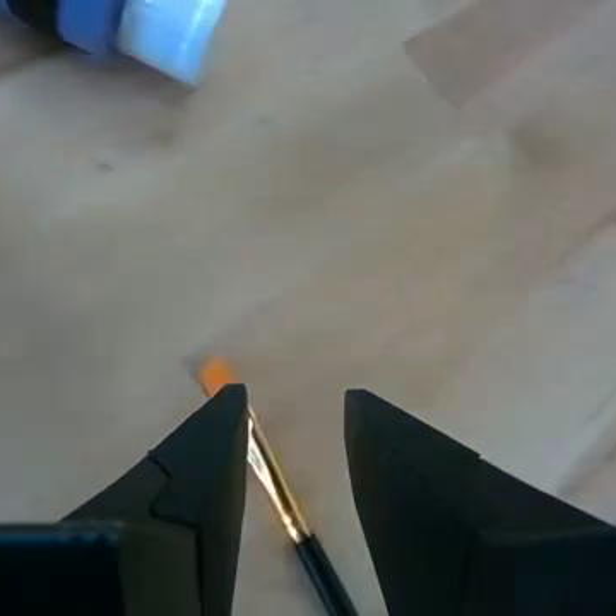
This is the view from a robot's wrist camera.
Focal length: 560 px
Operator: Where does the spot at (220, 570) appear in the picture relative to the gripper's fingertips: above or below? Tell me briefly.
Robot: In the picture, the spot at (220, 570) is below the gripper's fingertips.
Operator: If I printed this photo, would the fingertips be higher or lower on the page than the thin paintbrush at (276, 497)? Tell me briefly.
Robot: In the photo, the fingertips appear higher than the thin paintbrush at (276, 497).
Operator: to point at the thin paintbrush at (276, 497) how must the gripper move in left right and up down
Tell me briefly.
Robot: Shift 0.3 cm left and 3.5 cm down.
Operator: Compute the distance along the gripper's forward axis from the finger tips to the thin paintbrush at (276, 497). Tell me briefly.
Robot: 1.8 cm from the fingertips.
